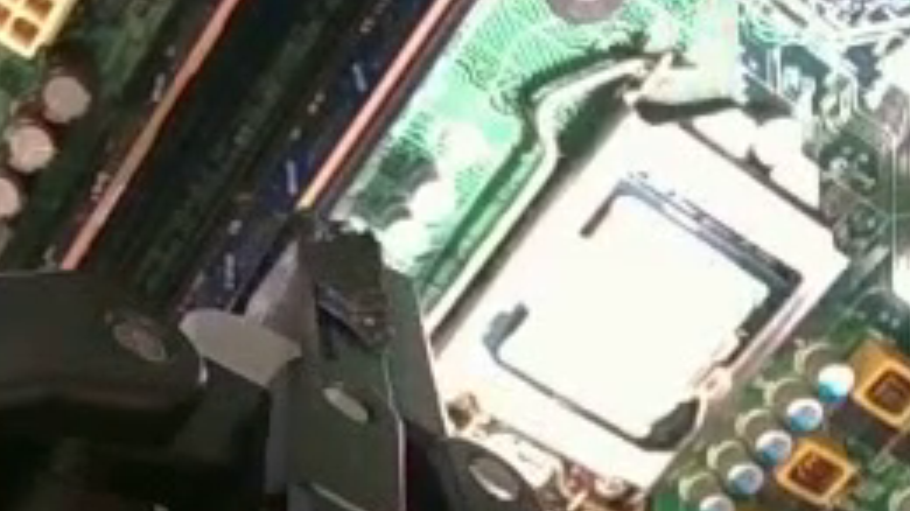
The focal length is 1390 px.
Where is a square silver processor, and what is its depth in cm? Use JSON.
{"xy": [656, 278], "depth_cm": 21.7}
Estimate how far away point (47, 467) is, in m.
0.105
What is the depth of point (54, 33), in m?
0.191
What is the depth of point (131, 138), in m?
0.182
